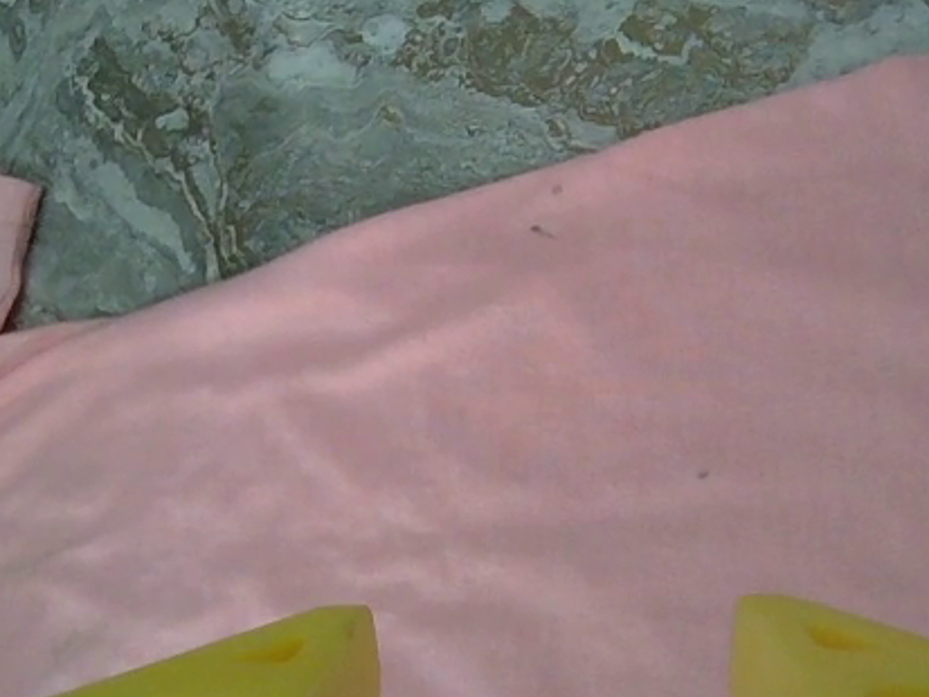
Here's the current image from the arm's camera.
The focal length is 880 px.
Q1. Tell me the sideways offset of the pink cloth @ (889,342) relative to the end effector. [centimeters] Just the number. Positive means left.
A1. -7.4

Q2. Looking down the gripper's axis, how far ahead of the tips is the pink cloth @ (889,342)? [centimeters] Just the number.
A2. 10.0

